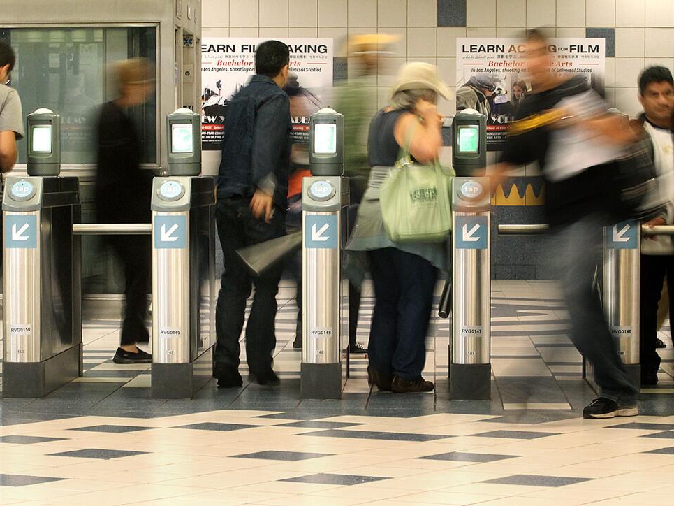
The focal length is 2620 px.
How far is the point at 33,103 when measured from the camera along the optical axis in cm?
1960

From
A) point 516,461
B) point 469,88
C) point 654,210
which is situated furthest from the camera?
point 469,88

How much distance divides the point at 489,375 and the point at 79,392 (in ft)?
6.63

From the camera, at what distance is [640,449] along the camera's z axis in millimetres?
9635

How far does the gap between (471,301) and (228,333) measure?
1.38 m

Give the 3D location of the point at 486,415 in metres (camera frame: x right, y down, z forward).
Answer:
(0.64, 0.70, 11.22)

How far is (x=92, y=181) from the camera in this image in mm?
17965

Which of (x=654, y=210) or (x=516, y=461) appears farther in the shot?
(x=654, y=210)

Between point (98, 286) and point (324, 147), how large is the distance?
25.8ft

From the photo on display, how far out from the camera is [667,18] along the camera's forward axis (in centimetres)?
2460

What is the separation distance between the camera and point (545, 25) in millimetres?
24598

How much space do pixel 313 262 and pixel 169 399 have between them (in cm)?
94

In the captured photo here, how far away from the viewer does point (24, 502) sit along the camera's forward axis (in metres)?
7.98

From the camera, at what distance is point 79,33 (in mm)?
19231

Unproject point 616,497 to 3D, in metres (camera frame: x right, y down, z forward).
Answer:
(0.86, 0.75, 8.03)

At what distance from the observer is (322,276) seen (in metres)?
11.9

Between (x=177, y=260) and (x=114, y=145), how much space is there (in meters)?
2.85

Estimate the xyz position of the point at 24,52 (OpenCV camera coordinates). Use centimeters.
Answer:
(-231, -149, 1940)

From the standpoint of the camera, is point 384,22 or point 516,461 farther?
point 384,22

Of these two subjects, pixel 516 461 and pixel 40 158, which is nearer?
pixel 516 461

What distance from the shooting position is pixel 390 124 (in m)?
12.1

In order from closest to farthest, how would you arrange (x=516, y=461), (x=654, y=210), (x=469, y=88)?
(x=516, y=461) → (x=654, y=210) → (x=469, y=88)

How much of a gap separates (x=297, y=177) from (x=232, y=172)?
2.36m
